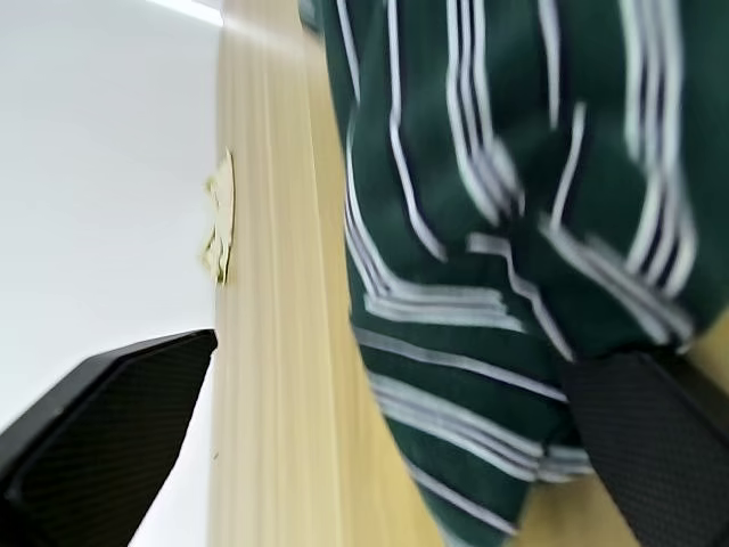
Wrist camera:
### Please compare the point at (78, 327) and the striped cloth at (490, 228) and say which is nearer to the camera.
the striped cloth at (490, 228)

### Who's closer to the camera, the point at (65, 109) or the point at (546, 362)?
the point at (546, 362)

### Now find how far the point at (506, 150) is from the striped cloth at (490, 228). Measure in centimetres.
1.6 centimetres

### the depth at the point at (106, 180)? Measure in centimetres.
62.7 centimetres

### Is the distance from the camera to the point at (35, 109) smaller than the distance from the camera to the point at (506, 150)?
nope

